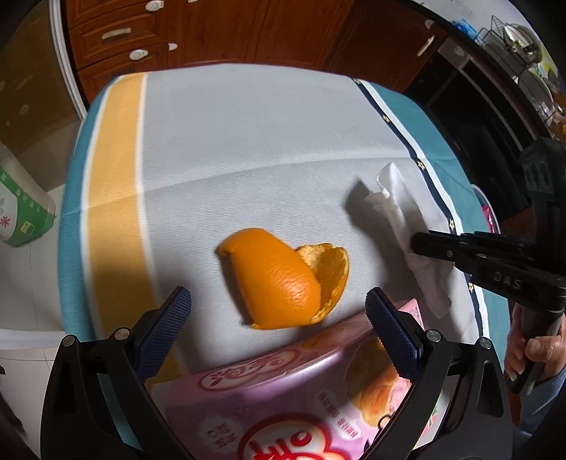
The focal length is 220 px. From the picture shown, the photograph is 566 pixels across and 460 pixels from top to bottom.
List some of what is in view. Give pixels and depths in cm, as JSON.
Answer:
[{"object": "pink snack box", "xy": [283, 407], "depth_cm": 7.1}, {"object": "orange peel", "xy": [279, 280], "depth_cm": 10.1}]

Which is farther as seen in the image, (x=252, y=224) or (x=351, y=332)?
(x=252, y=224)

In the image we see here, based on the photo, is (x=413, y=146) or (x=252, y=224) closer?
(x=252, y=224)

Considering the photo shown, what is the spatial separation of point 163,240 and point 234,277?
5.1 centimetres

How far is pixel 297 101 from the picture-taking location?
212 millimetres

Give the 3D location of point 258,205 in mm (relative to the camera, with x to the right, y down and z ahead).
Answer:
(-13, -18, 153)

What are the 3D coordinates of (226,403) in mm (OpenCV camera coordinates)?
(-21, 71, 67)

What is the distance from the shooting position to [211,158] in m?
0.16

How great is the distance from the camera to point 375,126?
9.32 inches

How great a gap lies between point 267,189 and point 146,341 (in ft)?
0.42

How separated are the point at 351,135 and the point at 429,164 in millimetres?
141

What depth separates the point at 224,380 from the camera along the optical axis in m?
0.08

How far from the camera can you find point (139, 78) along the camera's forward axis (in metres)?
0.17

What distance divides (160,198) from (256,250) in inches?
3.23

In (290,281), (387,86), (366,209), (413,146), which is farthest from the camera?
(387,86)

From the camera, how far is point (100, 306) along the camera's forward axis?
0.10 metres

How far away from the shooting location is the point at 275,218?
15.2 centimetres

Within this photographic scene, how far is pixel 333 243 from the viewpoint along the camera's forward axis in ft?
0.52
